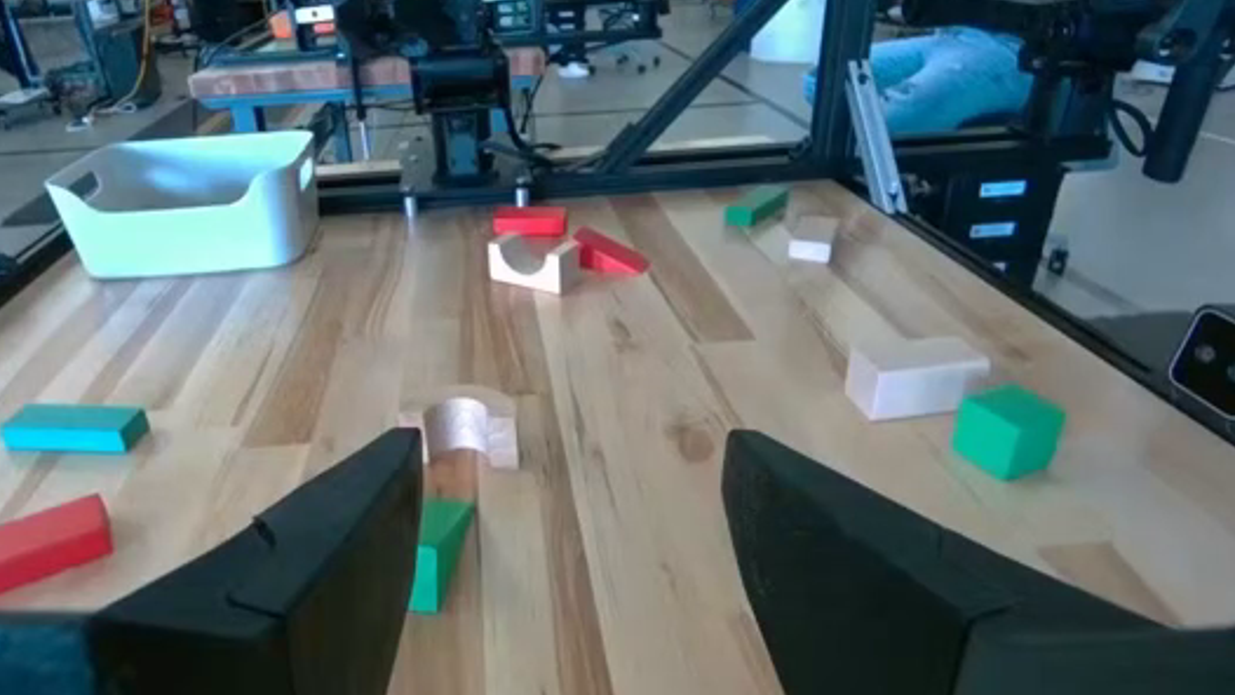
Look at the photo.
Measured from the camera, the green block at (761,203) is 67.3 centimetres away.
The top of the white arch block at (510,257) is 1.7 centimetres above the work surface.
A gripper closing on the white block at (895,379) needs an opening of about 3.8 centimetres.
